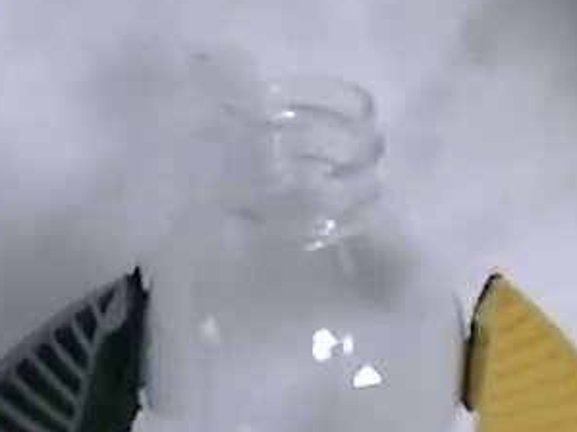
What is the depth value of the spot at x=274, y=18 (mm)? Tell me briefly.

The spot at x=274, y=18 lies at roughly 120 millimeters from the camera.

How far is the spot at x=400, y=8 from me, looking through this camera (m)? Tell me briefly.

The camera sees the spot at x=400, y=8 at a depth of 0.121 meters.

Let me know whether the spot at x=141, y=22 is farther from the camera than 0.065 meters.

Yes

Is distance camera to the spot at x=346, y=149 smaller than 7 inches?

Yes

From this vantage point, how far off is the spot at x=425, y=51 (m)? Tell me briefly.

From the lens, the spot at x=425, y=51 is about 0.124 meters away.

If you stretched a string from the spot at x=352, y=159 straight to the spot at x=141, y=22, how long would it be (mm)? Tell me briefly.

Going straight from the spot at x=352, y=159 to the spot at x=141, y=22 covers 37 millimeters.

